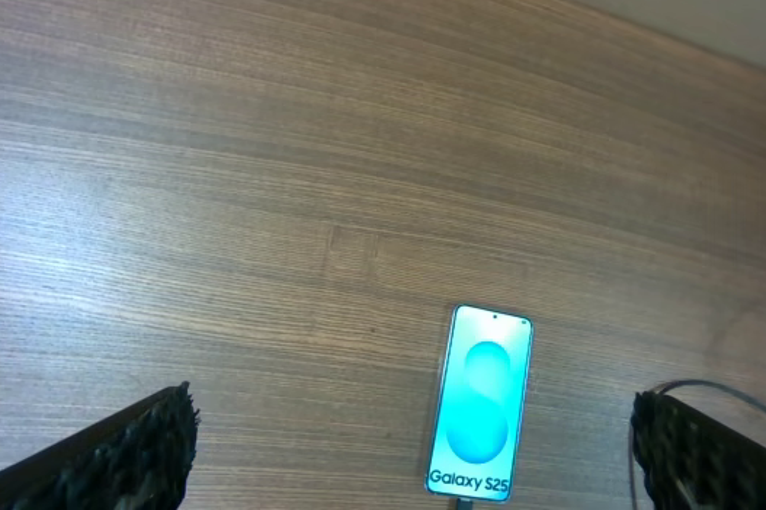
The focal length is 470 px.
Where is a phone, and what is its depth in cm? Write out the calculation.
Location: (483, 391)
Endpoints: (438, 397), (522, 410)
Apparent size = √((522 − 438)² + (410 − 397)²) = 85 px
Actual size ≈ 6.9 cm
Depth = focal length × actual size ÷ apparent size = 470 × 6.9 ÷ 85 = 38.2 cm
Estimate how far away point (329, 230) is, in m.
0.376
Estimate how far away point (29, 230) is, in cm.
32.2
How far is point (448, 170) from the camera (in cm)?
41.3
